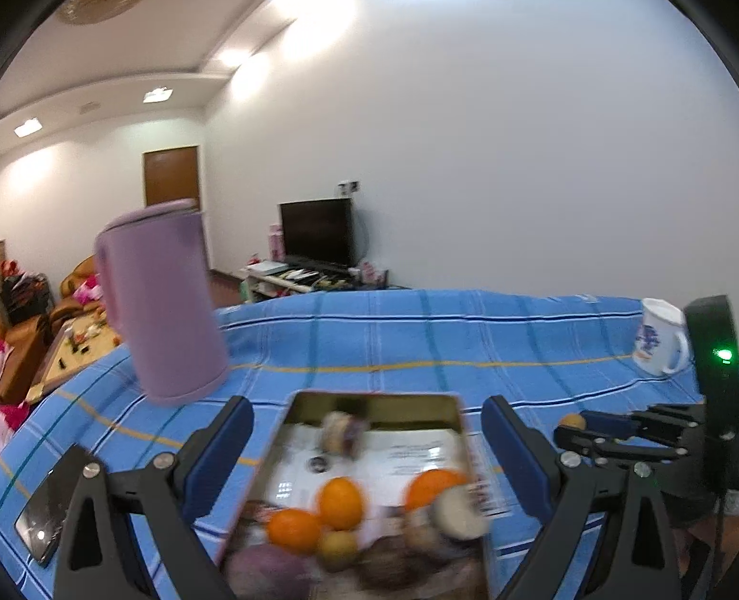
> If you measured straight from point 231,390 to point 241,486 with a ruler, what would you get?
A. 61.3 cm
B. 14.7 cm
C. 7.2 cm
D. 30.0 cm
B
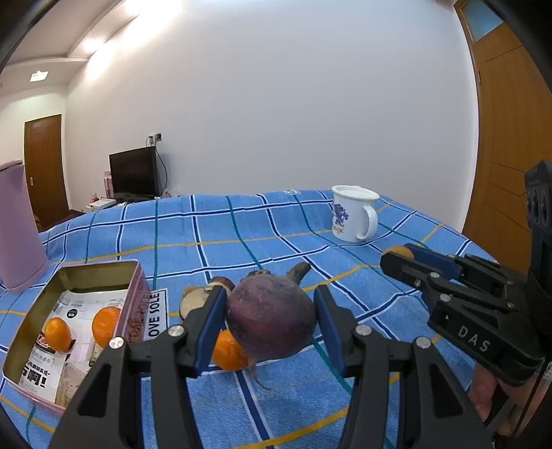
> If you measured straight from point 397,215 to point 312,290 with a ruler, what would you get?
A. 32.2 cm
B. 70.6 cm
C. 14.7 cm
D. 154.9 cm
A
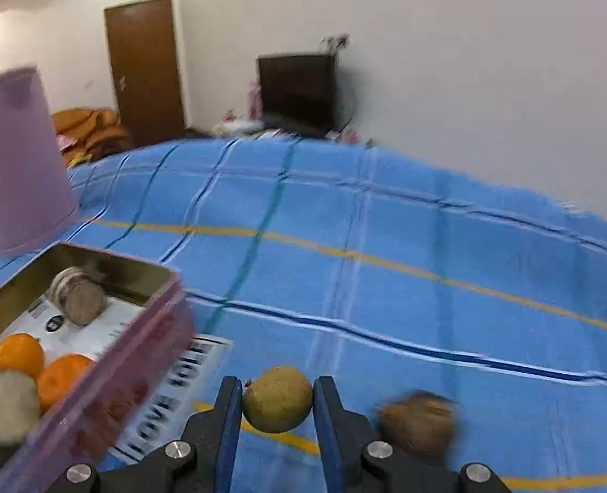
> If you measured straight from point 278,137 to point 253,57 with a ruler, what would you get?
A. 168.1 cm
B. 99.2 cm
B
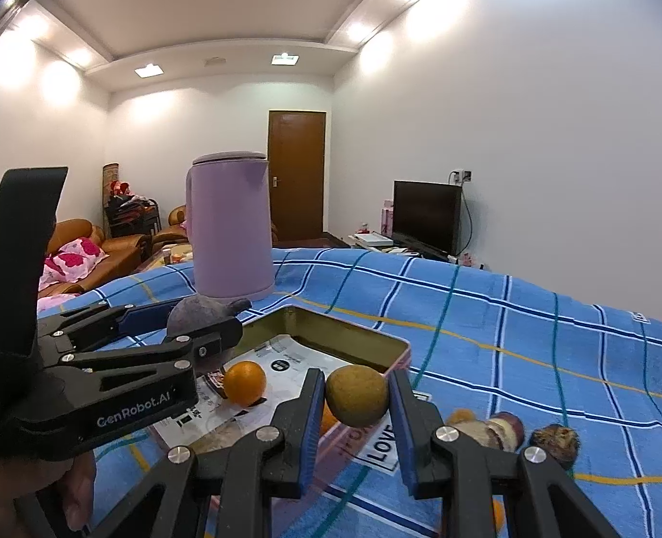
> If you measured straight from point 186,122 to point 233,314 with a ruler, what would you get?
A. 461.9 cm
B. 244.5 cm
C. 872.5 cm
A
